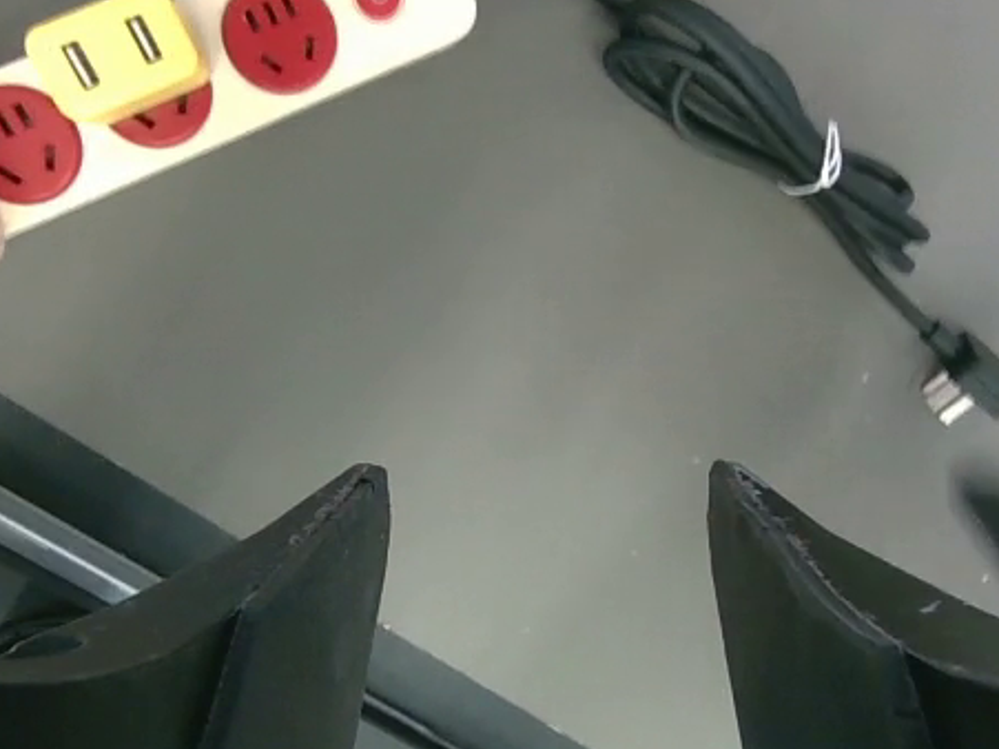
Query: Which side of centre, right or left, is the only one the yellow plug is absent from?
Result: Right
Query: Would the yellow plug be cut away before the middle if you cropped the photo bit by bit from its left side?
Result: Yes
